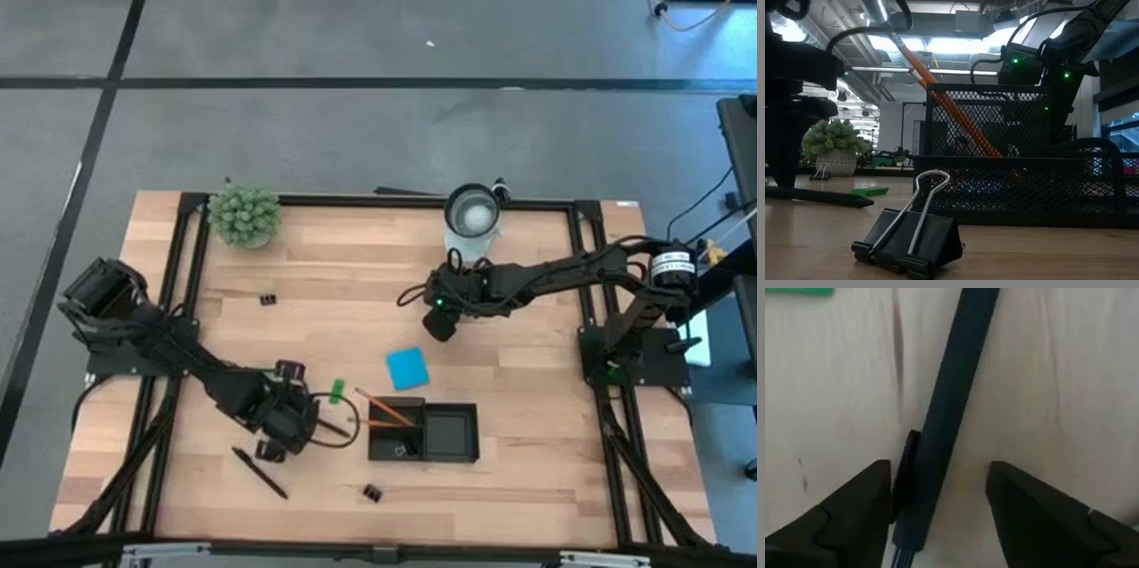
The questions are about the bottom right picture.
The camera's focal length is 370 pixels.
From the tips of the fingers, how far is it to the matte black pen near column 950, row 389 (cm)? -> 2.8 cm.
